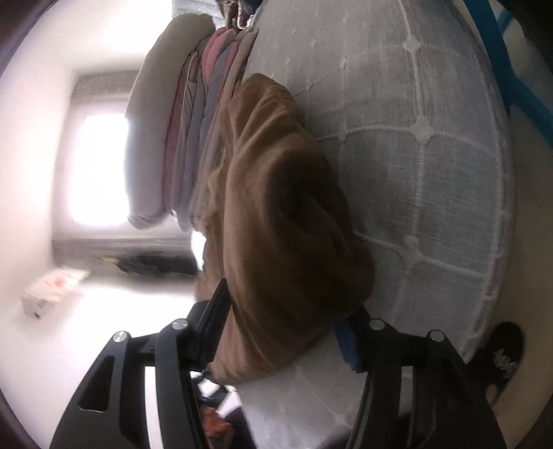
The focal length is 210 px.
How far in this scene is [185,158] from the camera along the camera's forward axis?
0.742 m

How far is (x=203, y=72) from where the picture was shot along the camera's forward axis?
1.783ft

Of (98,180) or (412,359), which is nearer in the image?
(412,359)

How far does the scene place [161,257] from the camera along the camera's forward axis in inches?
88.62

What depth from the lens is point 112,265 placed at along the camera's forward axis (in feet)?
6.796

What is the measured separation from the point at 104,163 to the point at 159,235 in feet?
3.747

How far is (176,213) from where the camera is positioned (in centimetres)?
88.7

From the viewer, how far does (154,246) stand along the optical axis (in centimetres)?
219.7

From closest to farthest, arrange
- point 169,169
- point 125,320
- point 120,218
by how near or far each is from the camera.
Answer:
point 169,169
point 125,320
point 120,218

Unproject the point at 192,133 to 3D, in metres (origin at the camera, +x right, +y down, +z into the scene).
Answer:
(-0.314, -0.369, 0.683)

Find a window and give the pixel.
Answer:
(98, 169)

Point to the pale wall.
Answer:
(41, 137)

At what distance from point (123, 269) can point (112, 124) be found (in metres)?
1.784

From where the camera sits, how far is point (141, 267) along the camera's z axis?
2192 millimetres

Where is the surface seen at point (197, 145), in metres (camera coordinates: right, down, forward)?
(-0.304, -0.333, 0.726)

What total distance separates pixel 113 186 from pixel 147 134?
191.3 cm

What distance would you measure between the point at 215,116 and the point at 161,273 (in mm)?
2213

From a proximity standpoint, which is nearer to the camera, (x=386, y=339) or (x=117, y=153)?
(x=386, y=339)

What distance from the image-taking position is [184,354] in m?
0.065
